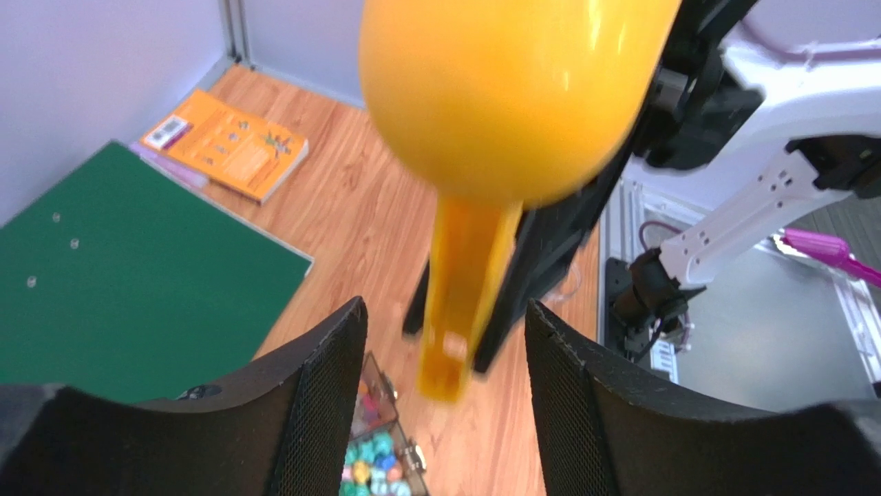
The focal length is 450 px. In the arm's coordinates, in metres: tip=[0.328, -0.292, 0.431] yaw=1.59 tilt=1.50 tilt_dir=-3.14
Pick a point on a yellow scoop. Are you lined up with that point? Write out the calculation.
Yellow scoop: pixel (506, 81)
Going straight down, the gripper lands at: (444, 309)
Error right in the image ≈ -0.005 m (measured in the arm's xy plane; from this camera angle, the point appears right of the landing spot)
Error up in the image ≈ 0.008 m
Image right, in the arm's axes = (cos(yaw), sin(yaw)) = (cos(1.59), sin(1.59)) = (-0.019, 1.000)
Image up, in the arm's axes = (-sin(yaw), cos(yaw)) = (-1.000, -0.019)
Move = error right × image right + error up × image up = -0.005 × (-0.019, 1.000) + 0.008 × (-1.000, -0.019) = (-0.008, -0.005) m
Goal = tip + move = (0.328, -0.292) + (-0.008, -0.005) = (0.320, -0.297) m
Length of the move = √((-0.008)² + (-0.005)²) = 0.009 m
Lined up (within 0.02 m)? 0.009 < 0.02, so yes
